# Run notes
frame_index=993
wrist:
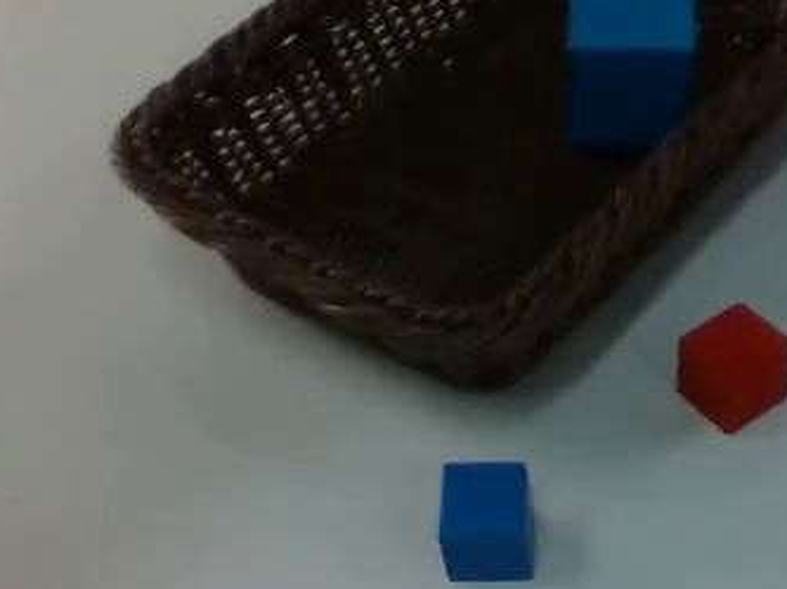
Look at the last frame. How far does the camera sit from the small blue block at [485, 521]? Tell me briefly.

It's roughly 0.456 m from the lens.

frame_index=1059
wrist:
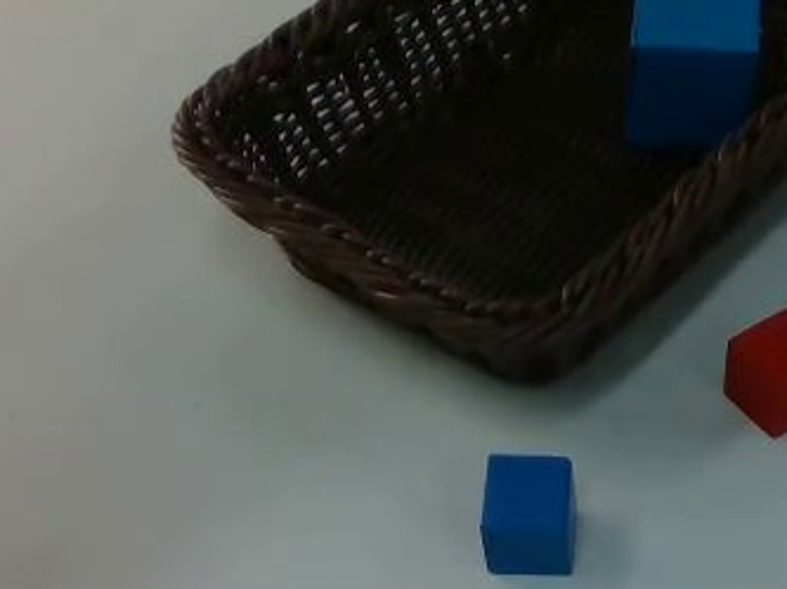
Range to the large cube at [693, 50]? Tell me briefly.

The large cube at [693, 50] sits about 0.560 m away.

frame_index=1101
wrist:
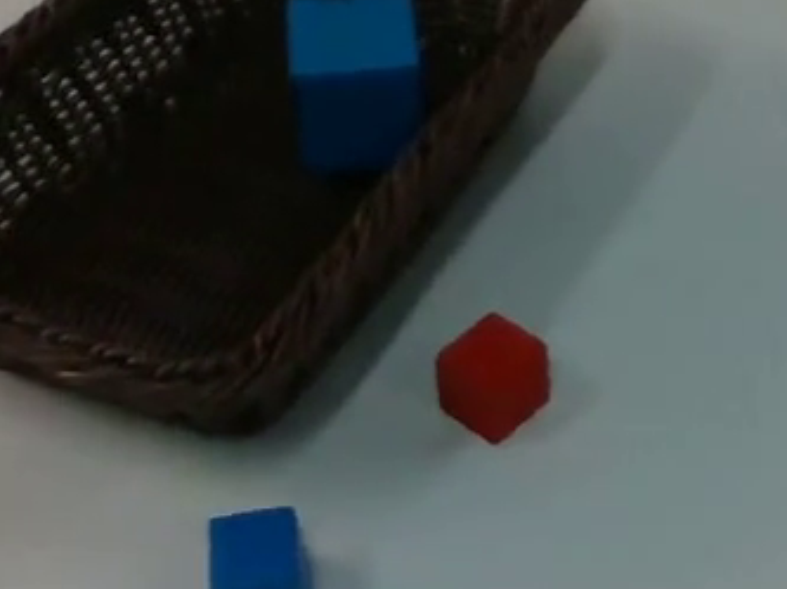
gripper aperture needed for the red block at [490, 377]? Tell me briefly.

Around 0.041 m across.

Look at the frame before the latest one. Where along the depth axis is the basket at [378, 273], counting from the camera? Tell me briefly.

Approximately 0.494 m.

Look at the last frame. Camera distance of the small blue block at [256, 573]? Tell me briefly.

Estimated at 0.445 m.

